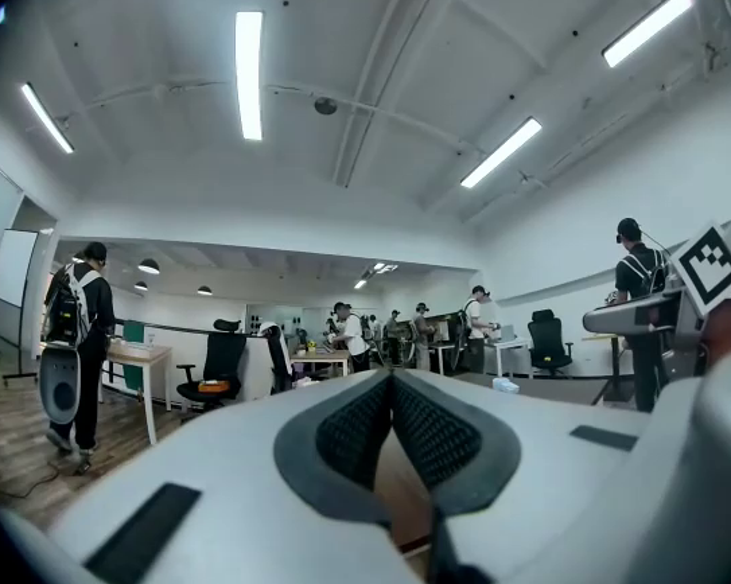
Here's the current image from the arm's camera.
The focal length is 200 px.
Which one is deeper in the image, the spot at pixel (392,158) or the spot at pixel (272,338)?
The spot at pixel (392,158).
Which one is deeper in the image, the spot at pixel (347,281) or the spot at pixel (343,203)?
The spot at pixel (347,281).
In this picture, how far from the camera is the spot at pixel (524,190)? Report lengths in m.
Approximately 2.53 m.
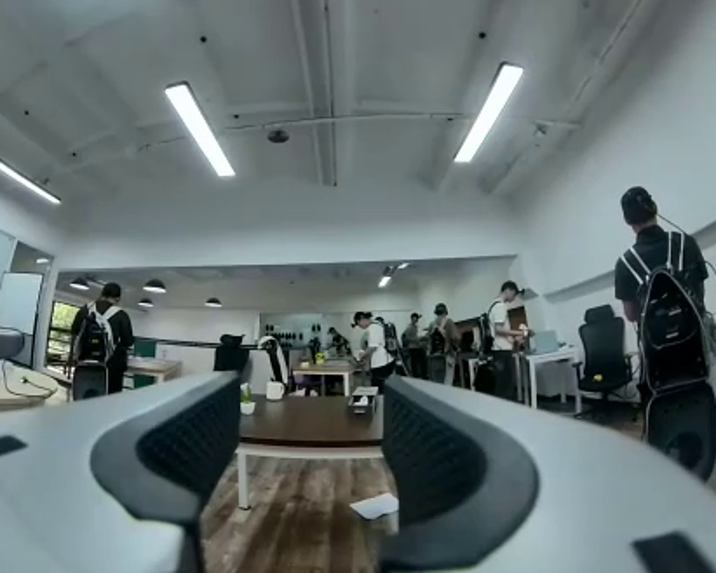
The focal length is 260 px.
Which one is deeper in the image, the spot at pixel (464,107) or the spot at pixel (147,260)?
The spot at pixel (147,260).
Which one is deeper in the image, the spot at pixel (183,241) or the spot at pixel (499,356)?
The spot at pixel (183,241).
In this picture, how far from the camera is the spot at pixel (453,145)? Report lengths in m.
Approximately 3.06 m.
